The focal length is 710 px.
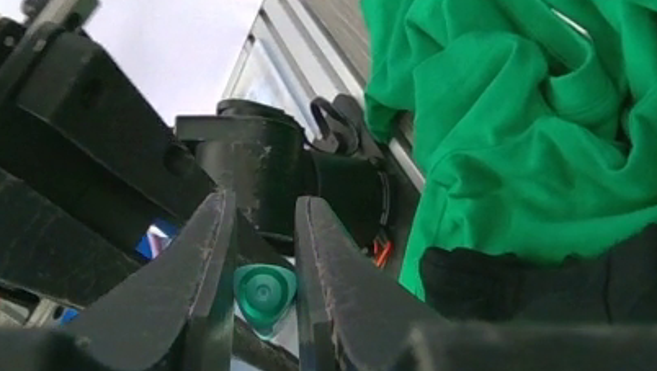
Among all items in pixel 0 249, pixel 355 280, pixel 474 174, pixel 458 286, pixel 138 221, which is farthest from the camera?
pixel 474 174

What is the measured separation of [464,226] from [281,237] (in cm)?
10.5

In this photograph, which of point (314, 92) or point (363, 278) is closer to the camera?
point (363, 278)

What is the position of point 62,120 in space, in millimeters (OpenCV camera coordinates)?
(-60, -15, 156)

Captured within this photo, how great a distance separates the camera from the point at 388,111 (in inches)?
18.45

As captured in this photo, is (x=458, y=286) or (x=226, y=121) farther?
(x=226, y=121)

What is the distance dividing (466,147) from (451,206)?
3.3 cm

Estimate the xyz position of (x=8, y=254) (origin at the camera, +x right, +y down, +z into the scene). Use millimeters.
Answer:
(-71, 15, 154)

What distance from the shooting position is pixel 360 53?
0.546m

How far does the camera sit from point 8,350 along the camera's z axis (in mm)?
34

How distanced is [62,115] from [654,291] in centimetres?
18.6

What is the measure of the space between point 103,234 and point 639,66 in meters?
0.237

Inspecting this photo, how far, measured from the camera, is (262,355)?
205 millimetres

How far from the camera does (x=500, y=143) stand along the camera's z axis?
1.123 feet

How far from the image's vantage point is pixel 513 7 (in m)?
0.384

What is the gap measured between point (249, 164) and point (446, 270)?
5.48 inches

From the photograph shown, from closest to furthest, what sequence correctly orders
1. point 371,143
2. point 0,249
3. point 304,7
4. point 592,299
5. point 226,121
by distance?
point 0,249
point 592,299
point 226,121
point 371,143
point 304,7

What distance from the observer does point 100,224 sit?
0.176 m

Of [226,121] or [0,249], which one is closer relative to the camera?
[0,249]

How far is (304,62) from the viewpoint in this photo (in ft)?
2.026

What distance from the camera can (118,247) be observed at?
177mm

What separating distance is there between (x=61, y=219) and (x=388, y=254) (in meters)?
0.318

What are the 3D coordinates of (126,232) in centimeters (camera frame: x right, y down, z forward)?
(-5.2, 1.2, 18.1)
